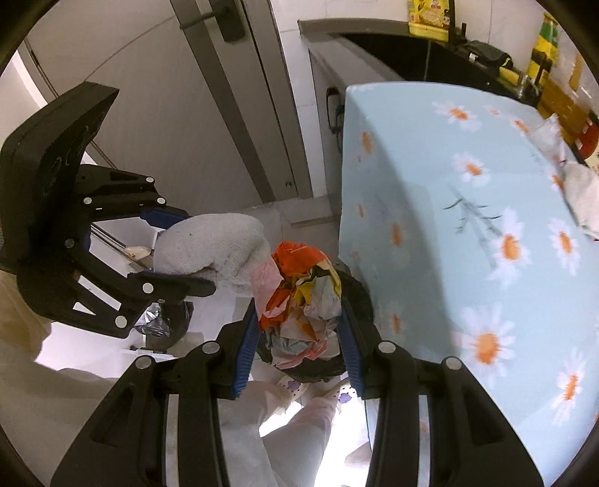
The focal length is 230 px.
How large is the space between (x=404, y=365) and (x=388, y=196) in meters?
0.160

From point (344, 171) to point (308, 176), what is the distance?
737 mm

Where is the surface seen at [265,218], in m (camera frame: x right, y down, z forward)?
(-0.168, -0.155, 1.198)

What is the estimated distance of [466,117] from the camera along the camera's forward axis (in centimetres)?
17.8

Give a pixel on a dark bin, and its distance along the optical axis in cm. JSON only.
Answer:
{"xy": [359, 299], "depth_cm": 42.6}

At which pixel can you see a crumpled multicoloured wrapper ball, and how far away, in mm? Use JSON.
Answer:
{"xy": [301, 295], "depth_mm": 100}

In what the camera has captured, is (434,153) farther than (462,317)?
Yes

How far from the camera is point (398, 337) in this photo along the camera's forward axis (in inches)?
8.29

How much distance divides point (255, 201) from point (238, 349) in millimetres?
1175

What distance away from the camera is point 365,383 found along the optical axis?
0.064 meters

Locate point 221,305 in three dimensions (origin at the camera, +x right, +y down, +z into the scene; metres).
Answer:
(-0.371, 0.280, 1.054)

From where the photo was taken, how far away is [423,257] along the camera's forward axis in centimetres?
13.7

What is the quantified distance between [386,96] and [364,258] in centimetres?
27.5

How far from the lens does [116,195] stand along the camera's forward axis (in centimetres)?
12.9

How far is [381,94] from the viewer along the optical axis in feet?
0.688

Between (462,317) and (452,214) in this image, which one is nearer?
(462,317)

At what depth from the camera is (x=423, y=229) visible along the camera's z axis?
0.134 m

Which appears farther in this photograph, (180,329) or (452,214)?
(180,329)

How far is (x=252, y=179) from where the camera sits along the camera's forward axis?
1044mm
